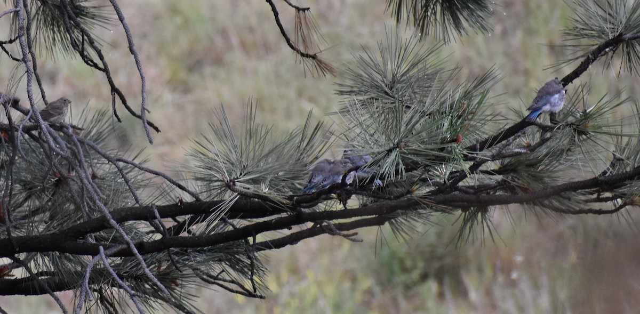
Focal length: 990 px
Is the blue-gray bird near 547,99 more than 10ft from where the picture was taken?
No.

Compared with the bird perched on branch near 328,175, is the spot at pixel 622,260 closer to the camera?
Yes.

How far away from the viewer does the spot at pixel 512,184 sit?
8.5ft.

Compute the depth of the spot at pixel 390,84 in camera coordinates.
9.9ft.

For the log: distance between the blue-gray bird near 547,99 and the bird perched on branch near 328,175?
2.0ft.

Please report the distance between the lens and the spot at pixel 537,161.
8.5ft.

